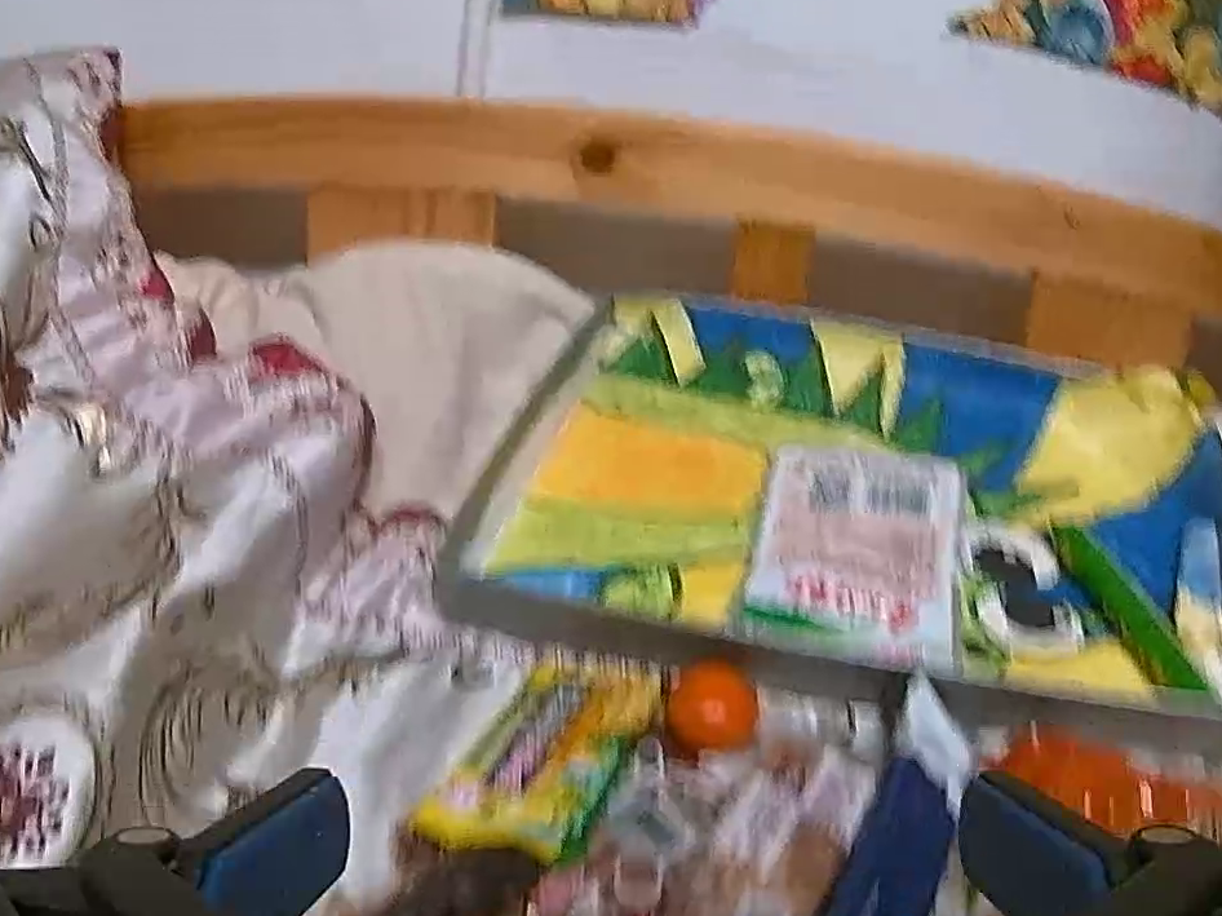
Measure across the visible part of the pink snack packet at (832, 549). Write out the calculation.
Actual size ≈ 9.6 cm
Opposite edges: (756, 537), (961, 571)
Size in pixels = √((961 − 756)² + (571 − 537)²) = 208 px
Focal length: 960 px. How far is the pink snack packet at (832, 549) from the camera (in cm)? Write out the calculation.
Distance = focal length × actual size ÷ size in pixels = 960 × 9.6 ÷ 208 = 44.3 cm
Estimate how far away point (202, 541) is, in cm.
32.8
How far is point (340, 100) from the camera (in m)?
0.517
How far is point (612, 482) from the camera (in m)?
0.479
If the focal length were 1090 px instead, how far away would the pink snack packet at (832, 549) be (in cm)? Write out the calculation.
Distance = focal length × actual size ÷ size in pixels = 1090 × 9.6 ÷ 208 = 50.3 cm
